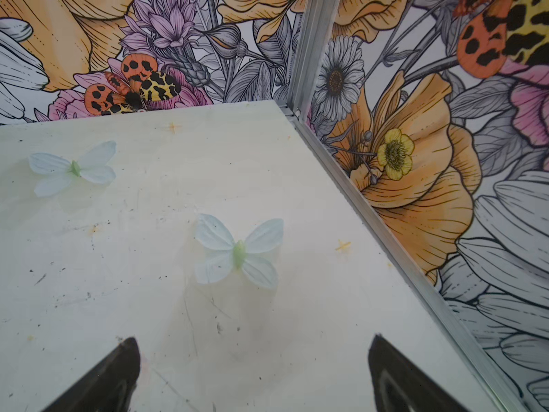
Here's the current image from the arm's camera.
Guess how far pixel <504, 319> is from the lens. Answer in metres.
About 0.255 metres
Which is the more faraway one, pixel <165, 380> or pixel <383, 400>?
Pixel <165, 380>
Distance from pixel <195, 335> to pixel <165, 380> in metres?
About 0.035 metres
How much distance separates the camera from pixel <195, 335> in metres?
About 0.191 metres
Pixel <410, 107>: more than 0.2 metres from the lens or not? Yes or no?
Yes
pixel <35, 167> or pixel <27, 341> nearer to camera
Pixel <27, 341>
